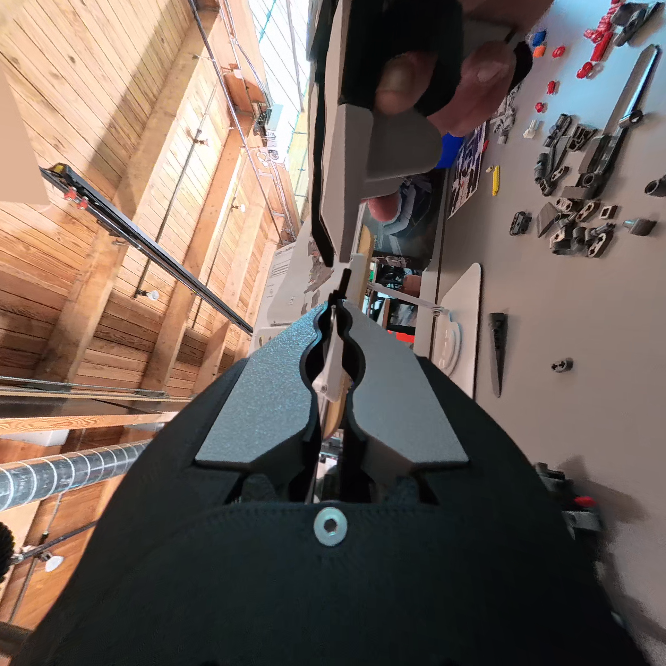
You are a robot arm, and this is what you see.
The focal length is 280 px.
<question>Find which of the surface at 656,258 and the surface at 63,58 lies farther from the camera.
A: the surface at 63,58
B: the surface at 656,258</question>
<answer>A: the surface at 63,58</answer>
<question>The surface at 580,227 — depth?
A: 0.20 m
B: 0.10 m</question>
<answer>A: 0.20 m</answer>
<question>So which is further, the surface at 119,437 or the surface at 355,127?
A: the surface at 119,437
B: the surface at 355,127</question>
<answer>A: the surface at 119,437</answer>
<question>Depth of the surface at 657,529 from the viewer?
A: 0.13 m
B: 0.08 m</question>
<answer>A: 0.13 m</answer>
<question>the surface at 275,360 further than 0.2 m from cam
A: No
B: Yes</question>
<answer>A: No</answer>
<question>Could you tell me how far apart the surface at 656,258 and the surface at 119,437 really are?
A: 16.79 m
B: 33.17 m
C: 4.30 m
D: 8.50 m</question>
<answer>C: 4.30 m</answer>
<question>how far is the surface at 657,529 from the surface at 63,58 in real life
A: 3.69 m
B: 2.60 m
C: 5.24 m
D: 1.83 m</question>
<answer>A: 3.69 m</answer>
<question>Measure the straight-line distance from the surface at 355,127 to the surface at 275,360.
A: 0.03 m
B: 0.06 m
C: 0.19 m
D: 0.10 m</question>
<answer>D: 0.10 m</answer>
